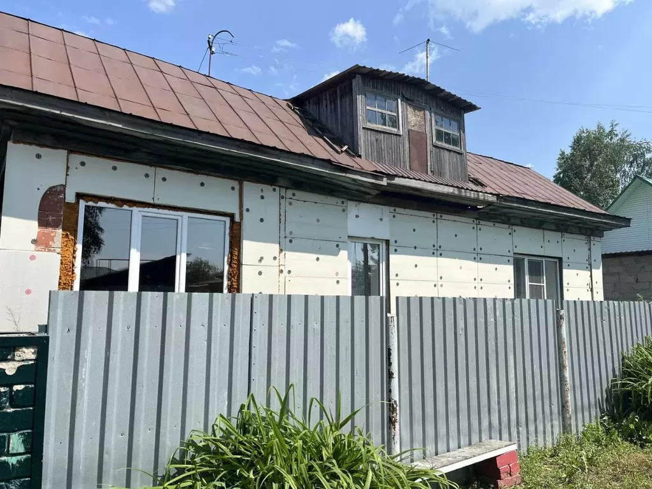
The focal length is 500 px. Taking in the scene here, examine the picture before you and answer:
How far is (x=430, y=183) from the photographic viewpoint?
807 cm

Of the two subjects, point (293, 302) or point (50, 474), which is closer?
point (50, 474)

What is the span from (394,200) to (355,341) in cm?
430

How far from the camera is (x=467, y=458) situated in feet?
14.6

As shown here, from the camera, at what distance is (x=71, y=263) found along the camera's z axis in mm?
5312

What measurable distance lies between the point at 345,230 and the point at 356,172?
2.95 ft

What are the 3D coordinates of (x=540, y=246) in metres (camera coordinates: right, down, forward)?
(4.52, 0.05, 10.60)

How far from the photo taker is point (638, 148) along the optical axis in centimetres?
3622

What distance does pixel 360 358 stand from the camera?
4.25 meters

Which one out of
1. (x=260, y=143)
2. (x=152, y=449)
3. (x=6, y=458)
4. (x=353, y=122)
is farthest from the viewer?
(x=353, y=122)

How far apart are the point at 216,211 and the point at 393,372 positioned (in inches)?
125

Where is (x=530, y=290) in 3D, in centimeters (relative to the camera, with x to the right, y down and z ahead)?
(423, 94, 1045)

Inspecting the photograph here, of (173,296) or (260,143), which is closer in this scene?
(173,296)

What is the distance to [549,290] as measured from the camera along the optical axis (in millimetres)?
10883

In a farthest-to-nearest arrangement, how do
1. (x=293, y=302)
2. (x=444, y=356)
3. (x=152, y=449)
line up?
(x=444, y=356), (x=293, y=302), (x=152, y=449)

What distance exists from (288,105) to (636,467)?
731 cm

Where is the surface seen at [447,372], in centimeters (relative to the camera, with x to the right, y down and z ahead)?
(118, 124, 489)

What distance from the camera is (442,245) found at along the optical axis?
8789 millimetres

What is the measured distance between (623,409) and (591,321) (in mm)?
1331

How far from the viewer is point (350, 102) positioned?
8.52m

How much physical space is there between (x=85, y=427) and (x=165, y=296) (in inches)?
35.3

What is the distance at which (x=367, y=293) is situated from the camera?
25.8 ft

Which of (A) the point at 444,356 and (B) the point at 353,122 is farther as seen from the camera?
(B) the point at 353,122
